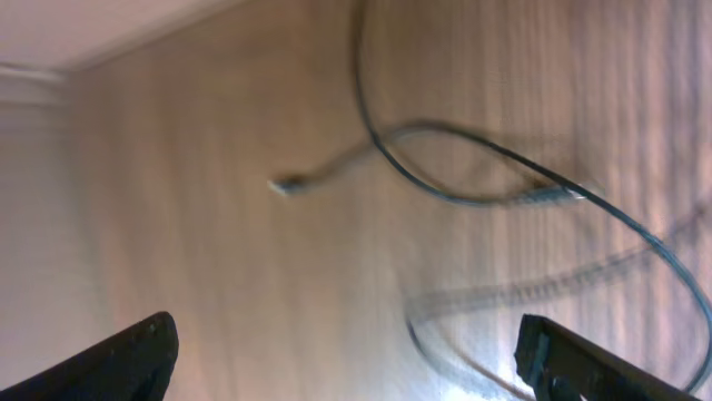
the point at (x=442, y=228) observed depth: 23.0 centimetres.
line length the point at (x=442, y=228) to the point at (x=26, y=130): 50.6 centimetres.
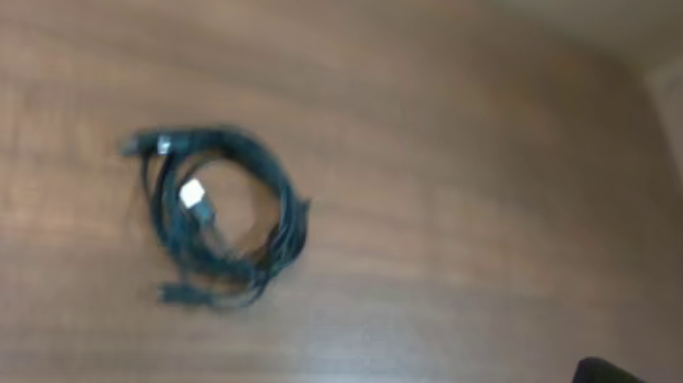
the point at (x=461, y=139) observed depth: 67.6 centimetres.
line length the point at (x=435, y=16) to the point at (x=659, y=273): 44.3 centimetres.
